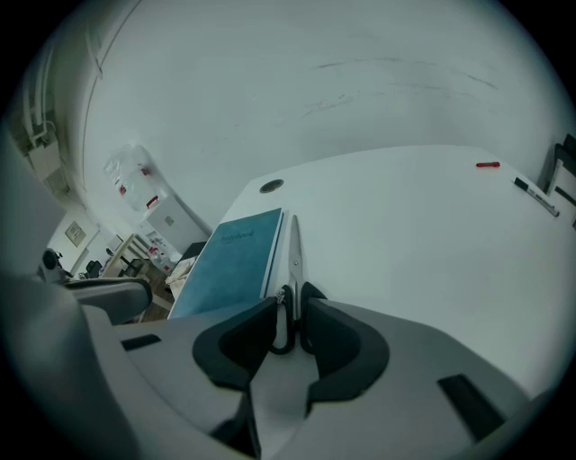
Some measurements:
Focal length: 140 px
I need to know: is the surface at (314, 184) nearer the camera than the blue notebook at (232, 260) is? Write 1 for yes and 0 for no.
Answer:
0
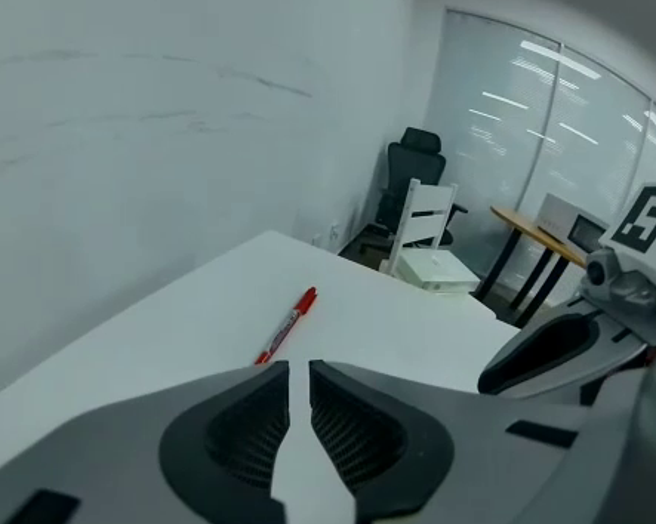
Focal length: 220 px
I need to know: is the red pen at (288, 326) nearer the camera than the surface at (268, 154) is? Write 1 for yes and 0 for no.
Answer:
1
